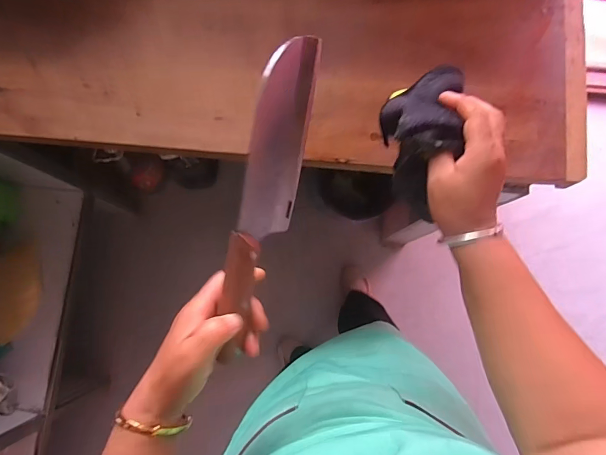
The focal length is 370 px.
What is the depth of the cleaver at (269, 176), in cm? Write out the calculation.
Edges: (298, 36), (242, 314)
Real size ~ 24.9 cm
Apparent size = sqrt((298 - 242)**2 + (314 - 36)**2) = 284 px
Depth = focal length * real size / apparent size = 370 * 24.9 / 284 = 32.4 cm
